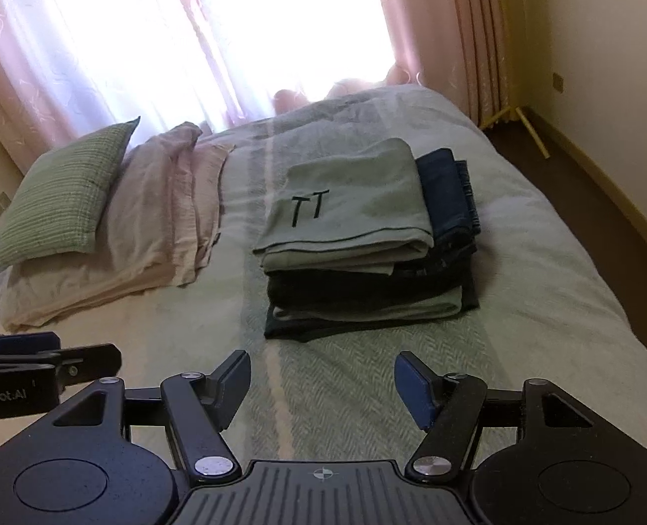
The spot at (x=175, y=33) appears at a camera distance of 1.31 meters.
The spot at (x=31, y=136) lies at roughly 1.49 meters from the camera.
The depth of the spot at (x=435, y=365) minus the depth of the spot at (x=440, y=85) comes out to -1.09 meters.
